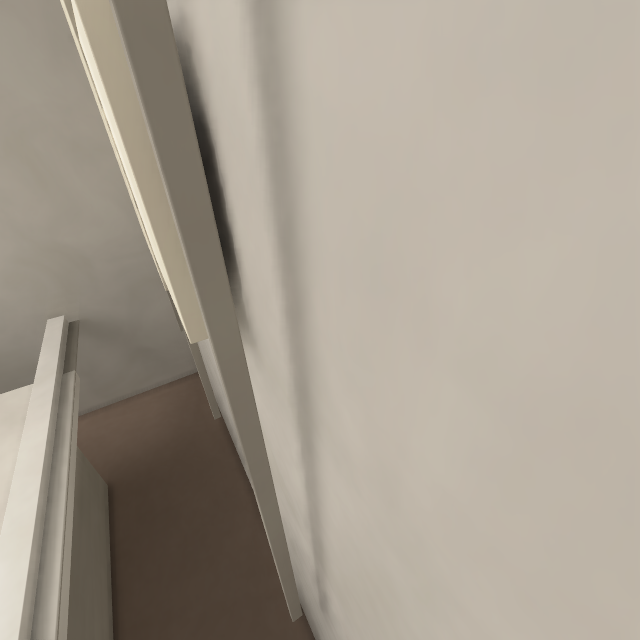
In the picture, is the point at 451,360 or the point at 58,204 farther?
the point at 58,204

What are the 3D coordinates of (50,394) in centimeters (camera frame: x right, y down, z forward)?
(-109.3, 30.2, 130.6)

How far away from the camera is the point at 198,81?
304 mm

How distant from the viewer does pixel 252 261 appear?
13.32 inches

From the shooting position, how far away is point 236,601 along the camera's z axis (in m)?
1.34

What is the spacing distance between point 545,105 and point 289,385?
0.33m

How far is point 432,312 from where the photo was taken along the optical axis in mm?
131

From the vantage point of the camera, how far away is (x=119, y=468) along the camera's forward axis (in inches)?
73.06

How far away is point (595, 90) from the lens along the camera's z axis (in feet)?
0.22

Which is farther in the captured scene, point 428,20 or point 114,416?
point 114,416

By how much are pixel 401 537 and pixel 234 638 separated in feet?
5.05

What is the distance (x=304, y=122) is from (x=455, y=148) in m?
0.10

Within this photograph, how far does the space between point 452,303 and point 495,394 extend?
1.42 inches

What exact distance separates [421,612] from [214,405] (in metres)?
1.02

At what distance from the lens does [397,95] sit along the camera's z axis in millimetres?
113

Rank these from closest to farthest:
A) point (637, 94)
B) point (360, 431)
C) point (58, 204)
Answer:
point (637, 94) → point (360, 431) → point (58, 204)

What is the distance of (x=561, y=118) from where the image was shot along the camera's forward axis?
7.5cm

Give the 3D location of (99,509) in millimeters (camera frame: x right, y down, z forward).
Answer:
(-1067, 917, 1559)

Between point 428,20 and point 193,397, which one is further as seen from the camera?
point 193,397

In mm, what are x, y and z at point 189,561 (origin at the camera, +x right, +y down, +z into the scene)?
(-594, 1100, 1467)

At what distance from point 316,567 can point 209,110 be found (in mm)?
759

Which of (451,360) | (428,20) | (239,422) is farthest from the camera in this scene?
(239,422)

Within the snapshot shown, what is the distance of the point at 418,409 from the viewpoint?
161 millimetres
